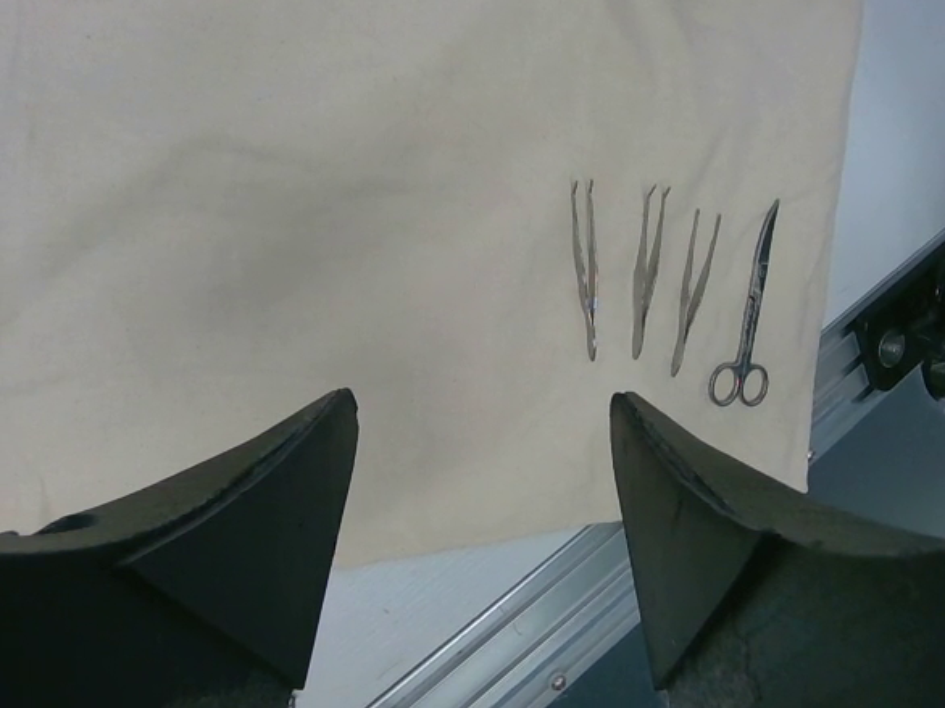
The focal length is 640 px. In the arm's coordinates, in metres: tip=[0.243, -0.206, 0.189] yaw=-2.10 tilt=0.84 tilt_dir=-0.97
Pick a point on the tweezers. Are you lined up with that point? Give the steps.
Tweezers: pixel (647, 266)
Going straight down, the gripper lands at: (345, 318)
Error right in the picture ~ 0.173 m
Error up in the picture ~ 0.023 m
Picture right, in the arm's axes = (cos(yaw), sin(yaw)) = (cos(-2.10), sin(-2.10)) = (-0.505, -0.863)
Picture up, in the arm's axes = (-sin(yaw), cos(yaw)) = (0.863, -0.505)
Move = error right * picture right + error up * picture up = 0.173 * (-0.505, -0.863) + 0.023 * (0.863, -0.505) = (-0.068, -0.161) m
Target = tip + move = (0.243, -0.206) + (-0.068, -0.161) = (0.175, -0.367) m
Distance to move = sqrt((-0.068)**2 + (-0.161)**2) = 0.175 m
Lined up (within 0.02 m)? 0.175 >= 0.02, so no
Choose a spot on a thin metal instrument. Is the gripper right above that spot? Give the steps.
Thin metal instrument: pixel (691, 299)
Going straight down, the gripper lands at: (345, 318)
Error right in the picture ~ 0.208 m
Error up in the picture ~ 0.002 m
Picture right, in the arm's axes = (cos(yaw), sin(yaw)) = (cos(-2.10), sin(-2.10)) = (-0.505, -0.863)
Picture up, in the arm's axes = (-sin(yaw), cos(yaw)) = (0.863, -0.505)
Move = error right * picture right + error up * picture up = 0.208 * (-0.505, -0.863) + 0.002 * (0.863, -0.505) = (-0.103, -0.181) m
Target = tip + move = (0.243, -0.206) + (-0.103, -0.181) = (0.140, -0.387) m
Distance to move = sqrt((-0.103)**2 + (-0.181)**2) = 0.208 m
Lined up (within 0.02 m)? 0.208 >= 0.02, so no
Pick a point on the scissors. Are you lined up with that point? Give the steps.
Scissors: pixel (741, 366)
Going straight down, the gripper lands at: (345, 318)
Error right in the picture ~ 0.255 m
Error up in the picture ~ -0.043 m
Picture right, in the arm's axes = (cos(yaw), sin(yaw)) = (cos(-2.10), sin(-2.10)) = (-0.505, -0.863)
Picture up, in the arm's axes = (-sin(yaw), cos(yaw)) = (0.863, -0.505)
Move = error right * picture right + error up * picture up = 0.255 * (-0.505, -0.863) + (-0.043) * (0.863, -0.505) = (-0.166, -0.198) m
Target = tip + move = (0.243, -0.206) + (-0.166, -0.198) = (0.077, -0.404) m
Distance to move = sqrt((-0.166)**2 + (-0.198)**2) = 0.258 m
Lined up (within 0.02 m)? 0.258 >= 0.02, so no
